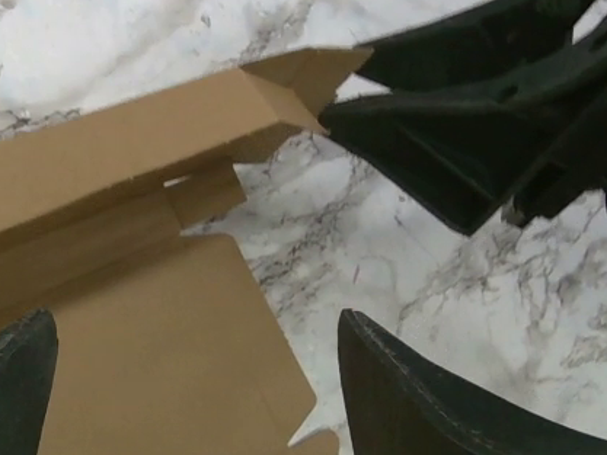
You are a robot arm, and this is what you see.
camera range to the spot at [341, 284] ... 385 mm.
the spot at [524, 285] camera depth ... 446 mm.
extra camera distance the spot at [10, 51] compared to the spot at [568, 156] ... 105 mm.
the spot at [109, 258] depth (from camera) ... 327 mm.
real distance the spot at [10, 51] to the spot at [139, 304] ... 159 mm.
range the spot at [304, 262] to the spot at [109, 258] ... 115 mm.
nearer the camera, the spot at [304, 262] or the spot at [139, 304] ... The spot at [139, 304].
